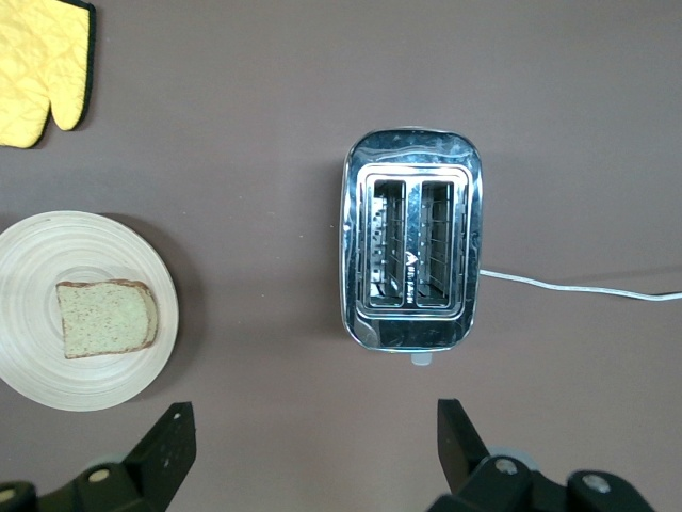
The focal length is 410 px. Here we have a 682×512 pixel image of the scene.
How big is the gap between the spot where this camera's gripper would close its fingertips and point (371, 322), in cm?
29.7

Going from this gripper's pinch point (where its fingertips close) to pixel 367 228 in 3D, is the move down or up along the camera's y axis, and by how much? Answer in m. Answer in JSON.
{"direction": "up", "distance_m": 0.091}

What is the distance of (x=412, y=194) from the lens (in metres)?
0.45

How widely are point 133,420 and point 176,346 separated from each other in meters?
0.14

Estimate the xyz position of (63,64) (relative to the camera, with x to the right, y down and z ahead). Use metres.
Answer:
(-0.400, -0.276, 0.583)

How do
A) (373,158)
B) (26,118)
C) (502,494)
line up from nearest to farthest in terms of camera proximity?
(502,494)
(373,158)
(26,118)

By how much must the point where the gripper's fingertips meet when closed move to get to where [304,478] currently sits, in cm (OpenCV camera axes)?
(-5.3, 29.9, 50.3)

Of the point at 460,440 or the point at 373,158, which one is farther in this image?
the point at 373,158

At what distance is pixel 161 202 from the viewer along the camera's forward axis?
624 mm

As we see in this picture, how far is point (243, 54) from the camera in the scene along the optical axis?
60.1 cm

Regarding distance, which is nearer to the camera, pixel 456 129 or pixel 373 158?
pixel 373 158

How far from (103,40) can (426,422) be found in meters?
0.76

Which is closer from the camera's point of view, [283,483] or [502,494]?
[502,494]

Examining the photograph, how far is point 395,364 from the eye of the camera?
0.65 m

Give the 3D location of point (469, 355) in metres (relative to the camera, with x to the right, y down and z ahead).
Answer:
(0.197, 0.154, 0.645)

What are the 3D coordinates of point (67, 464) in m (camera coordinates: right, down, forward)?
(-0.450, 0.337, 0.666)

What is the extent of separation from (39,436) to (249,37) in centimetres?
71.0

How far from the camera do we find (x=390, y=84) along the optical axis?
60.4 cm

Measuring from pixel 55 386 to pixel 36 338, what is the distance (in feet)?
0.26

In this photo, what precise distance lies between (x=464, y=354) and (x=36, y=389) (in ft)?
2.16

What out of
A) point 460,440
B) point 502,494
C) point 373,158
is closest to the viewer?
point 502,494

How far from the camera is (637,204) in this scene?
620 mm

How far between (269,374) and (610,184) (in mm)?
599

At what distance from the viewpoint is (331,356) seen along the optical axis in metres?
0.65

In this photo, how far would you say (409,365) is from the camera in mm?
647

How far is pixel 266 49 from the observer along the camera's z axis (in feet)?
1.97

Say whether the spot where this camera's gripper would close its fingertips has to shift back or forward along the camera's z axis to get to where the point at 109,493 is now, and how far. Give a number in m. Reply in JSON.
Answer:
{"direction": "back", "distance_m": 0.067}
